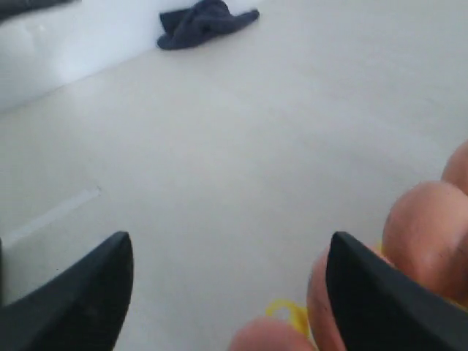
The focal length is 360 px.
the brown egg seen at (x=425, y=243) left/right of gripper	right
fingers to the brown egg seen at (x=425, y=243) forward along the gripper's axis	0.021 meters
